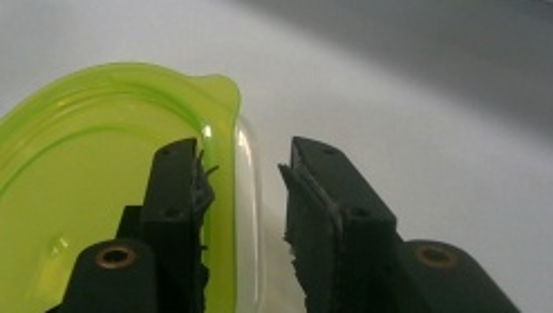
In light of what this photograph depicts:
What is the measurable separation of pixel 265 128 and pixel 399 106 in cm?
4.8

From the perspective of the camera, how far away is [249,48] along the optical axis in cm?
20.3

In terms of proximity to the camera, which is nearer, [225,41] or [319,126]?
[319,126]

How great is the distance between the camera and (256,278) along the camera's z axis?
160 mm

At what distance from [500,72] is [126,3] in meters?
0.179

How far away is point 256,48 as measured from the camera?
0.663 feet

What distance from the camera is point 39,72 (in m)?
0.251

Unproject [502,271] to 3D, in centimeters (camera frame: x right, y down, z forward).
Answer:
(5.8, 3.0, 13.8)

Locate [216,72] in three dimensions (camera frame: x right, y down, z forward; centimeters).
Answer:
(-2.6, -3.5, 20.4)

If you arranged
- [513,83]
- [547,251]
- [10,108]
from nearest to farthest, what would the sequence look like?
[547,251] → [513,83] → [10,108]

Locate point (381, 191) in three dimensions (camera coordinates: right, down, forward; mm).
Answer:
(32, 11, 159)

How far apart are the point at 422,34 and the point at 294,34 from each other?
0.048 meters

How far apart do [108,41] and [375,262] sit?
204mm

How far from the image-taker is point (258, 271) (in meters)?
0.161

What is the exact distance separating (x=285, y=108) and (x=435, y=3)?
6.3 cm

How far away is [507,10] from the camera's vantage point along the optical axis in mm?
169

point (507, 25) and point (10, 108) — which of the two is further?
point (10, 108)

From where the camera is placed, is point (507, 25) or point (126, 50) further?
point (126, 50)

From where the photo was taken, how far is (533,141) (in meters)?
0.149

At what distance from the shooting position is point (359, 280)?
0.259 ft

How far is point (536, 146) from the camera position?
148mm

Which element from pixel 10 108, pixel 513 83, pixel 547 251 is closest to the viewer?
pixel 547 251

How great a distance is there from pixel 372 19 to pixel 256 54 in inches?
1.83
